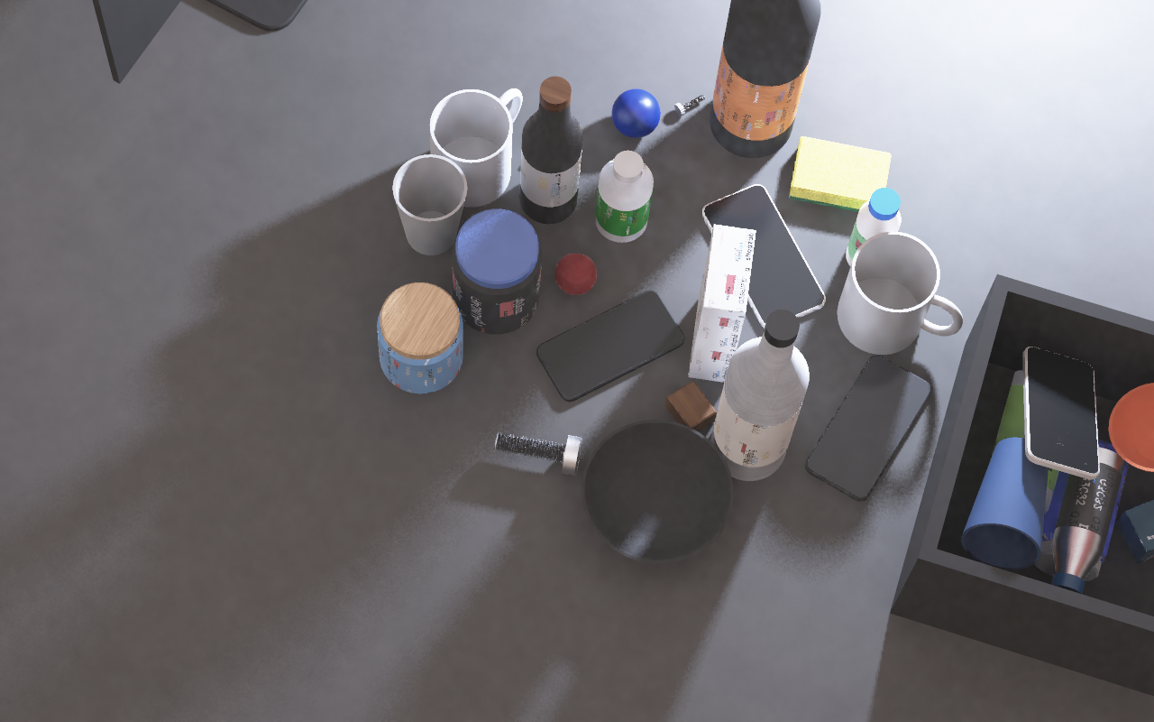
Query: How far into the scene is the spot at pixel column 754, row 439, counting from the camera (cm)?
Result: 243
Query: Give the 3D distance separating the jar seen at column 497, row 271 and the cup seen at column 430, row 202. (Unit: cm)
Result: 17
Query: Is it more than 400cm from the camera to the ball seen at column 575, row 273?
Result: no
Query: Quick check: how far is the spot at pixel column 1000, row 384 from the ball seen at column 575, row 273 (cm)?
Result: 44
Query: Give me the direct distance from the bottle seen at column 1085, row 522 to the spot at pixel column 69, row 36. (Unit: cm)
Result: 116
